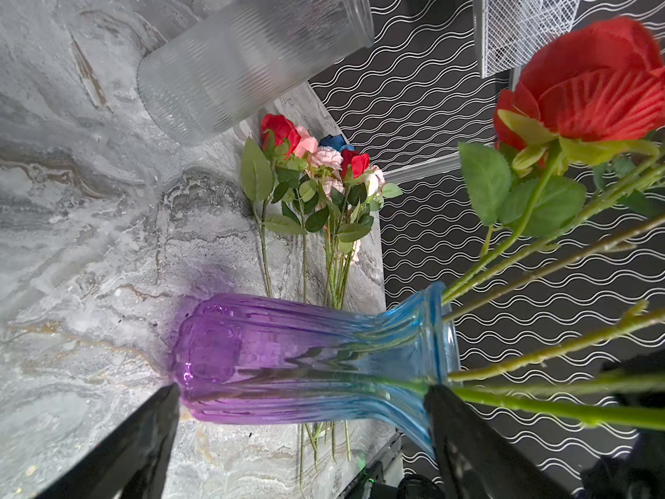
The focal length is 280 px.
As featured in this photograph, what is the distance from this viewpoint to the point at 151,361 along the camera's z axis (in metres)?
0.22

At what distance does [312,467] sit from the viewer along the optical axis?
419 millimetres

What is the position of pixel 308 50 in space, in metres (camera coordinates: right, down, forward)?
(-0.019, -0.139, 0.200)

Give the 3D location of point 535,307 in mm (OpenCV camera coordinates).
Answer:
(500, 132, 759)

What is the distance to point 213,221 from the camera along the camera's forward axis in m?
0.30

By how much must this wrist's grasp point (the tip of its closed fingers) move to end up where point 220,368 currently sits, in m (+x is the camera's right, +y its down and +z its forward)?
(-0.081, 0.043, 0.126)

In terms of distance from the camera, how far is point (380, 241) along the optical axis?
931 mm

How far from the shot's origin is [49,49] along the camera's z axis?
17.3 centimetres

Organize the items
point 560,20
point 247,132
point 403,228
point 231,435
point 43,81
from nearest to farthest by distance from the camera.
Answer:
1. point 43,81
2. point 231,435
3. point 247,132
4. point 560,20
5. point 403,228

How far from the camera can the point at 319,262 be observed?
51.7 centimetres

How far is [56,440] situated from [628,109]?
375 mm

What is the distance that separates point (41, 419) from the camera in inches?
6.26

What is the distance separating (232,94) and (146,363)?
221mm

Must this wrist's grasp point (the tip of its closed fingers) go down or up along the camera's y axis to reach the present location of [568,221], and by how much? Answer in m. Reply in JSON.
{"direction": "up", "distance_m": 0.062}

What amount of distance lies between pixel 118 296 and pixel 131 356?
45mm

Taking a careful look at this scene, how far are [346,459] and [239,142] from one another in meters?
0.53

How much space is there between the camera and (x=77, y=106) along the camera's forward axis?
0.615 ft

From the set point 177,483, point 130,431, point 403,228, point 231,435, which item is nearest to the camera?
point 130,431

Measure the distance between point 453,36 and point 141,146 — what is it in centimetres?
60.8

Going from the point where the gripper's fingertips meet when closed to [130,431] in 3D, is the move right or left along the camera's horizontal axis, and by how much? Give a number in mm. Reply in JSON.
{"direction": "left", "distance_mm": 40}

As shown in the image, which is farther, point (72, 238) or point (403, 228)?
point (403, 228)

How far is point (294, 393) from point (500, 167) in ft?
0.63

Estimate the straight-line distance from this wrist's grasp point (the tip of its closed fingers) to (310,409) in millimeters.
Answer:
116

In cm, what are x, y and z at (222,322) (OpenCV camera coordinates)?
(-9.7, 5.8, 23.8)

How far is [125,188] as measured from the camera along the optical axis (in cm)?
21.4

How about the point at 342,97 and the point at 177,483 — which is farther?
the point at 342,97

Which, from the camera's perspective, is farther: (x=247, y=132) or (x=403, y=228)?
(x=403, y=228)
